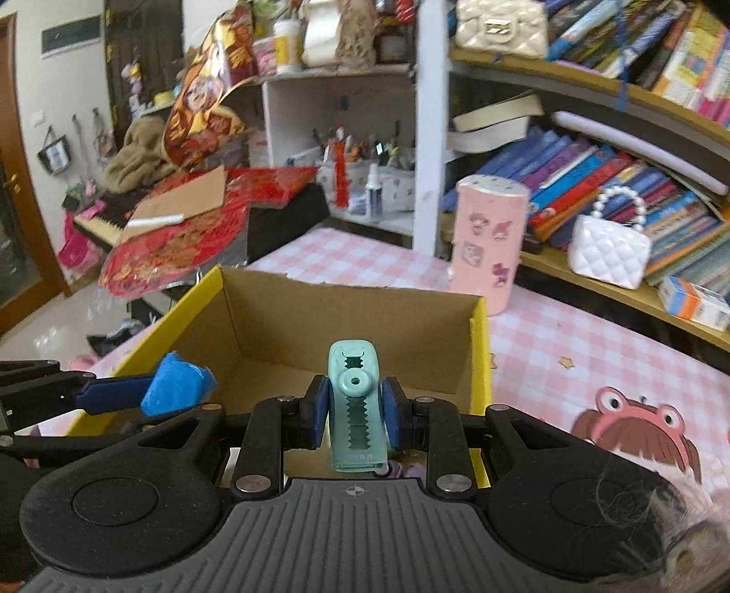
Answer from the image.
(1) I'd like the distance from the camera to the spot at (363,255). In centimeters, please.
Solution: I'd say 55.4 centimeters.
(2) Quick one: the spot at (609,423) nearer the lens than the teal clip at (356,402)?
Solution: No.
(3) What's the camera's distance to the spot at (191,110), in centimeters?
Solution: It's about 65.0 centimeters away.
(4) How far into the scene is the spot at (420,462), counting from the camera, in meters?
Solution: Maybe 0.227 meters.
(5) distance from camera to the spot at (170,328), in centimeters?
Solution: Looks like 24.1 centimeters.
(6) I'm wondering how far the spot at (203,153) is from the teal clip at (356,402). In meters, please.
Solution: Roughly 0.834 meters.
